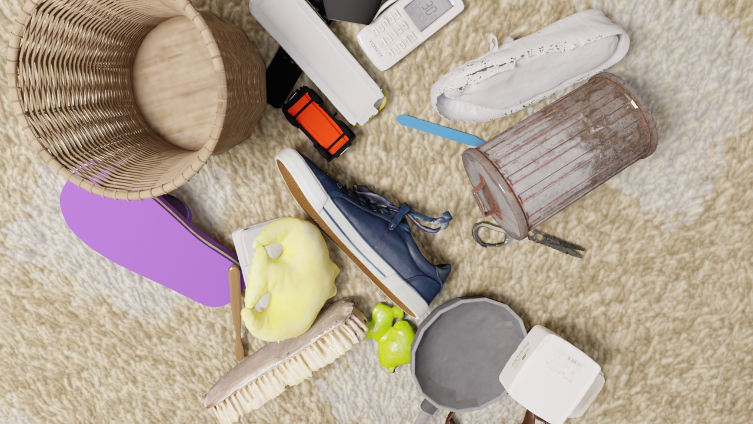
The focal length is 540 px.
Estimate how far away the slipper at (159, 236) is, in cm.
73.7
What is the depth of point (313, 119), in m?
0.69
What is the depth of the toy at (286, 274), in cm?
72.3
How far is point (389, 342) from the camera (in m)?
0.78
